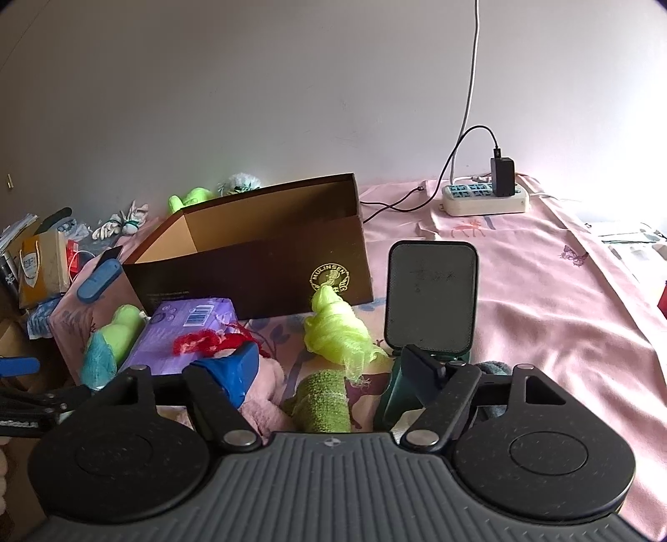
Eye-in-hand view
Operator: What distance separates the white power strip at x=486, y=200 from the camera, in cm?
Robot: 50.8 centimetres
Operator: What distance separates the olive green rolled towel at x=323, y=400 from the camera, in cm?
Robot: 21.4 centimetres
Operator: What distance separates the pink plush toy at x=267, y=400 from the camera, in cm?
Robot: 23.0 centimetres
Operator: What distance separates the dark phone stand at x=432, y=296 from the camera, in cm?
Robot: 22.5 centimetres
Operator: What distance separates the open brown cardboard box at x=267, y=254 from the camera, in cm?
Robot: 32.6 centimetres
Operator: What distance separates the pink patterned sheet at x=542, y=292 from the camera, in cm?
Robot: 32.0 centimetres
